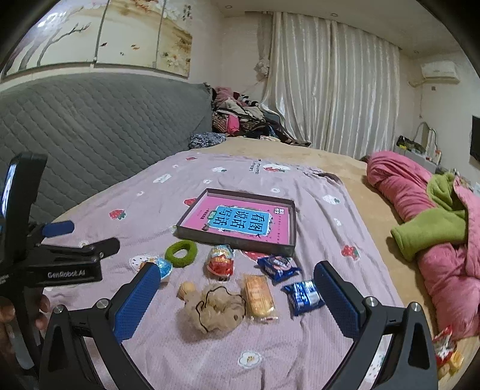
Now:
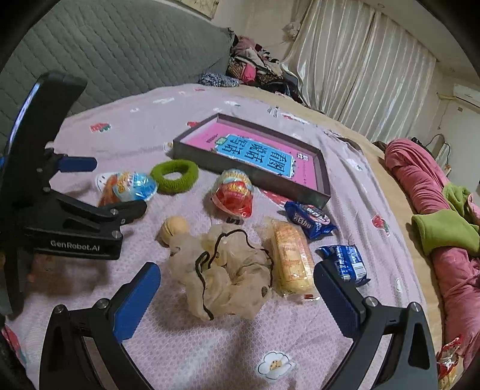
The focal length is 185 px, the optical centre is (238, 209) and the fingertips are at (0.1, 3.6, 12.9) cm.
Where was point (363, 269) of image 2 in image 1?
[317, 296]
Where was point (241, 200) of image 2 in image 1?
[224, 266]
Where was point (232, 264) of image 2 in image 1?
[219, 305]
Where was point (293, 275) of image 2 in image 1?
[256, 307]
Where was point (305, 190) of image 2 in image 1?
[276, 245]
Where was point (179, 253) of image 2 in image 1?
[188, 302]
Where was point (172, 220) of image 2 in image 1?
[184, 284]
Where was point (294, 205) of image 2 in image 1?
[264, 261]
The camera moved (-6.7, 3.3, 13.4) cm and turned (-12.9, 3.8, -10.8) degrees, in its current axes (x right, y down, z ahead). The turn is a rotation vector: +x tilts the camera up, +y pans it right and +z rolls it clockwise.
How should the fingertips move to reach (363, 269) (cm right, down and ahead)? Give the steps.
Match in image 1: (317, 296)
Lens distortion: too large to triangulate
Depth by eye ≈ 19.3 cm
Right of the camera ≈ 16.4 cm
Down from the camera ≈ 7.9 cm
From the fingertips = (right, down, depth) - fingertips = (16.4, 7.9, 19.3) - (0.1, 3.6, 12.9) = (16.3, 4.3, 6.4) cm
Would closing now pinch that exact spot? no
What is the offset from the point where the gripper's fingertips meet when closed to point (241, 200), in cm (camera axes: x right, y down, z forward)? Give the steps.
Match in image 1: (224, 266)
Lens distortion: small
With the camera's turn undone = (224, 266) rotated by (12.9, -3.8, 10.8) degrees = (206, 219)
Parallax in x = 206 - 241 = -35 px
Pixels from centre = 206 - 238 = -32 px
Depth = (focal length × move right - pixels from centre × move ahead) / parallax = (185 × (-6.7) - (-32) × 13.4) / (-35) = (-1239.5 - (-428.8)) / (-35) = -810.7 / (-35) = 23.2 cm
Right of the camera = (x - centre x) × depth / focal length = (241 - 238) × 23.2 / 185 = 0.4 cm
Down from the camera = (y - centre y) × depth / focal length = (200 - 209) × 23.2 / 185 = -1.1 cm
From the fingertips = (right, down, depth) - fingertips = (0.4, -1.1, 23.2) - (0.1, 3.6, 12.9) = (0.3, -4.7, 10.3) cm
Would closing now pinch that exact spot? no
